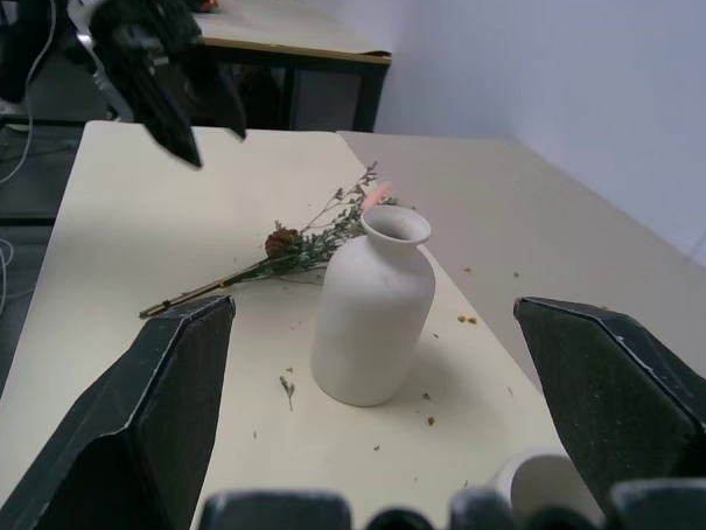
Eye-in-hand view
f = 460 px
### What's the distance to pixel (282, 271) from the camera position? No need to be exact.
45 cm.

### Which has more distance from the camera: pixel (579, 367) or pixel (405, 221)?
Pixel (405, 221).

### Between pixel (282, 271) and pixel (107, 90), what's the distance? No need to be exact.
22 cm.

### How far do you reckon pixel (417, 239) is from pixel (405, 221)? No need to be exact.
3 cm.

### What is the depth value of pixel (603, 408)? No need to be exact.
8 cm.

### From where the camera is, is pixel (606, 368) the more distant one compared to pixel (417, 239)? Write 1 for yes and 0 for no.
0

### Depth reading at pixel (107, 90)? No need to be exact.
29 cm.

